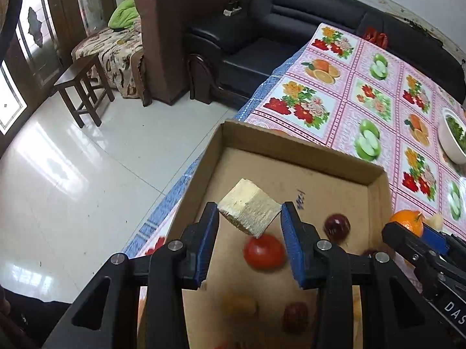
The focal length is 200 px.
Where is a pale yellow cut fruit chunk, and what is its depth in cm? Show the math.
Position in the image: (248, 211)
Endpoints: (228, 192), (269, 224)
Size in pixels = sqrt((269 - 228)^2 + (224 - 192)^2) = 52 px
True size: about 3.0 cm
Distance from the camera = focal length * true size / size in pixels = 200 * 3.0 / 52 = 11.5 cm
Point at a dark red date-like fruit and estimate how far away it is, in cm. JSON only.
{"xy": [295, 316], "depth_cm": 12.3}
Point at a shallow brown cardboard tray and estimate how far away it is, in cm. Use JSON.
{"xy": [377, 185], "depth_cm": 20.9}
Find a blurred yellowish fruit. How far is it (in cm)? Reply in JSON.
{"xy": [240, 304], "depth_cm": 12.6}
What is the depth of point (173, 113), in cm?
134.2
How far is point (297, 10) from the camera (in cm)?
110.3
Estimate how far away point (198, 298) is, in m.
0.14
